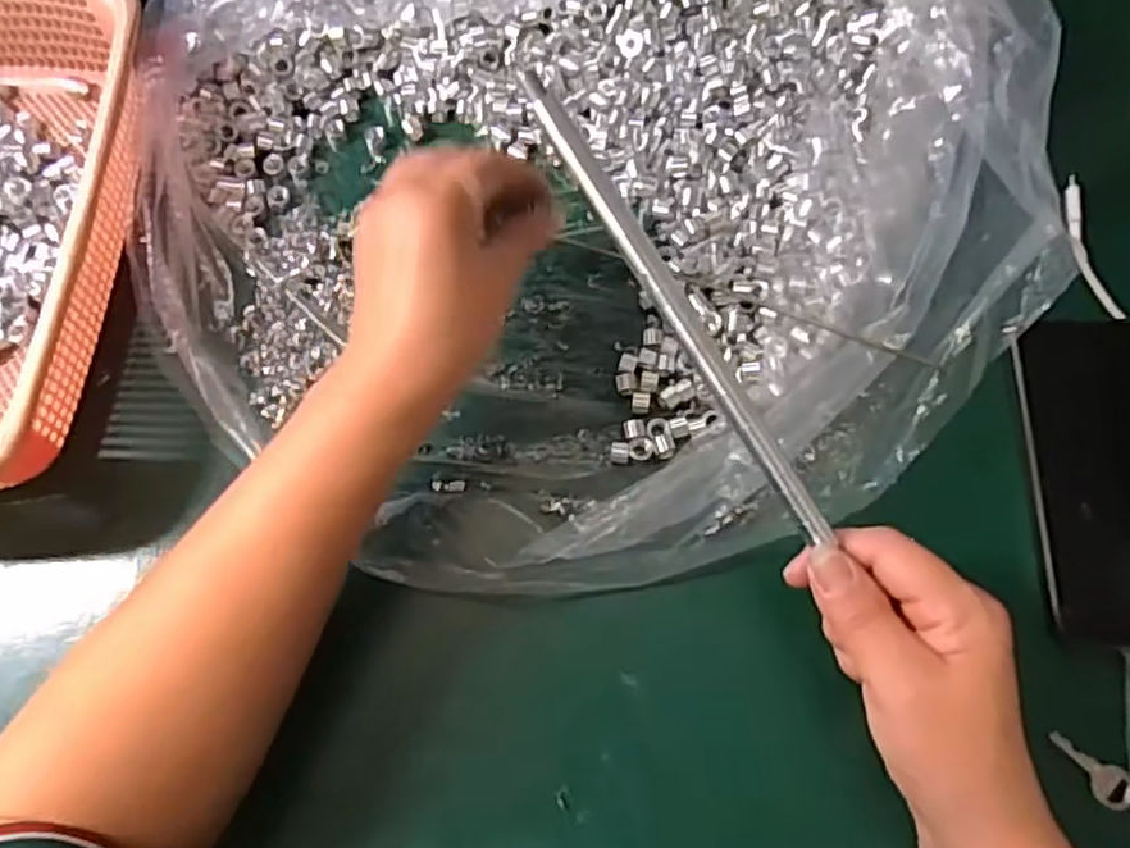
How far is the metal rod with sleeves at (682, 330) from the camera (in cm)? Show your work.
Edge pixels: (525, 71), (826, 546)
Actual size ~ 21.4 cm
Apparent size = sqrt((826 - 525)**2 + (546 - 71)**2) = 562 px
Focal length ~ 820 px
Distance = focal length * actual size / apparent size = 820 * 21.4 / 562 = 31.2 cm
